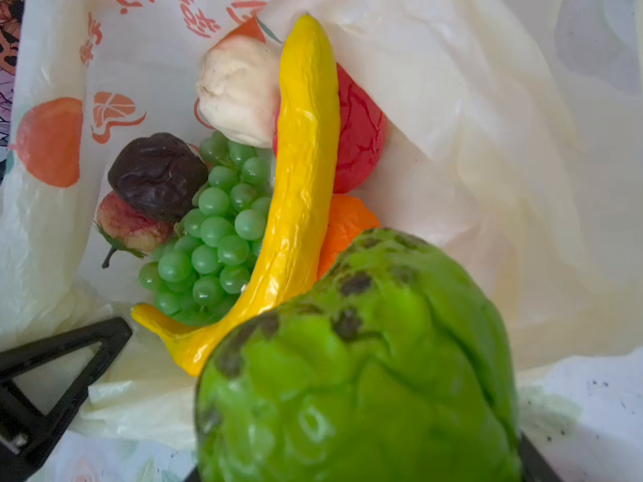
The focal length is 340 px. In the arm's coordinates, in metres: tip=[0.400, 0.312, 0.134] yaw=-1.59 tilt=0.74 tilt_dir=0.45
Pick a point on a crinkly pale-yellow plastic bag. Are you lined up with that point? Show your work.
Crinkly pale-yellow plastic bag: pixel (448, 88)
Where the gripper would land if lowered straight down: (443, 352)
Offset right in the image: about 0.021 m
Offset up in the image: about 0.105 m
Image right, in the arm's axes = (cos(yaw), sin(yaw)) = (cos(-1.59), sin(-1.59)) = (-0.019, -1.000)
Image up, in the arm's axes = (-sin(yaw), cos(yaw)) = (1.000, -0.019)
Move = offset right * image right + offset up * image up = 0.021 * (-0.019, -1.000) + 0.105 * (1.000, -0.019) = (0.105, -0.023) m
Goal = tip + move = (0.400, 0.312) + (0.105, -0.023) = (0.505, 0.289) m
Length of the move = sqrt(0.105^2 + (-0.023)^2) = 0.107 m
Lined up (within 0.02 m)? 0.107 >= 0.02, so no
